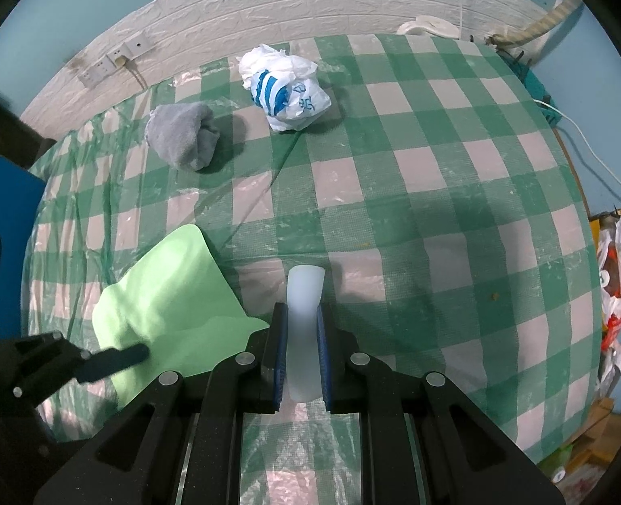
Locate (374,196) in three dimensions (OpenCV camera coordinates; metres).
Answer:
(0.042, -0.036, 0.156)

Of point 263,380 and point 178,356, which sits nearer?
point 263,380

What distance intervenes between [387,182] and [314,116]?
67 mm

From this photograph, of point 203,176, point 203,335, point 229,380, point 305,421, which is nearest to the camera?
point 229,380

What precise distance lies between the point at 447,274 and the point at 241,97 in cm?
21.0

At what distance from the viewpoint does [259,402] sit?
0.07 m

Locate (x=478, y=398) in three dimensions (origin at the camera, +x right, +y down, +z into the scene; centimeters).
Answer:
(11.0, 9.5, 11.4)

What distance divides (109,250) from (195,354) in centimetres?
12.6

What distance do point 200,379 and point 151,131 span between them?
0.16m

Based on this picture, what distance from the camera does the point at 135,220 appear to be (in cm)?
17.1

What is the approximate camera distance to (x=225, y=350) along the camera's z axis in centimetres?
14.1

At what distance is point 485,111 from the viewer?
15.0cm

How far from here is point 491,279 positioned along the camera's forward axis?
131mm

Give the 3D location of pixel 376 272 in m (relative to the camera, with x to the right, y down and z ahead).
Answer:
(0.039, 0.012, 0.146)

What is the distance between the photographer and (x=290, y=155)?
0.556ft

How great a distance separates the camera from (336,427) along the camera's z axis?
11.9 cm

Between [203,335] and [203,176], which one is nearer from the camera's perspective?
[203,335]

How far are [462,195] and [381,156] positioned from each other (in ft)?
0.21

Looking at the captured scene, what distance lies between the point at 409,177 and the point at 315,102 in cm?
8.0

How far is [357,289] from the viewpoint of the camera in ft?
0.47

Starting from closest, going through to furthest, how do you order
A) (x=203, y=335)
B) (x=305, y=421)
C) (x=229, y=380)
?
(x=229, y=380) → (x=305, y=421) → (x=203, y=335)

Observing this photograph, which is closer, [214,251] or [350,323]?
[350,323]

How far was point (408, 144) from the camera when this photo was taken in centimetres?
16.0
